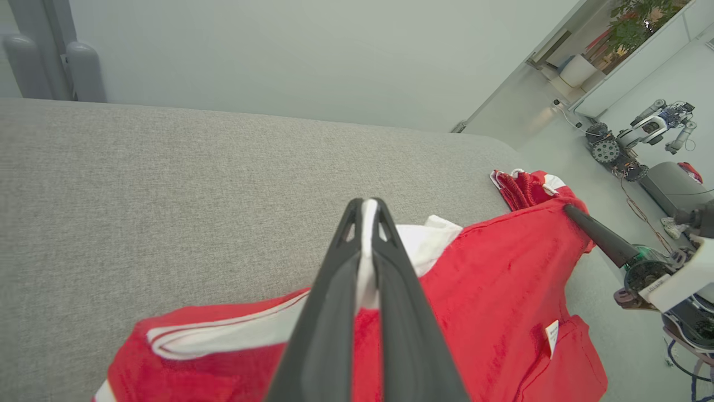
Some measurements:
Depth reading at point 326,233? Answer: It's 0.227 m away.
Quick one: depth of point 152,35? Answer: It's about 0.394 m away.
Tell me the distance from the camera to point 286,140. Answer: Estimated at 0.283 m.
What's the straight distance from point 152,35 over to point 87,219? Answer: Roughly 0.373 m.
